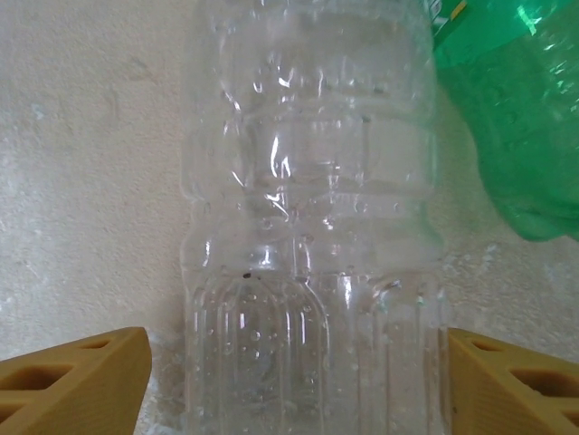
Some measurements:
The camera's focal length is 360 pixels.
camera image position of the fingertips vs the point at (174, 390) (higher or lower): higher
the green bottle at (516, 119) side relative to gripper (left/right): right
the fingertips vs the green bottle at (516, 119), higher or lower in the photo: lower
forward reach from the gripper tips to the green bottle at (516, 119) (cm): 3.5
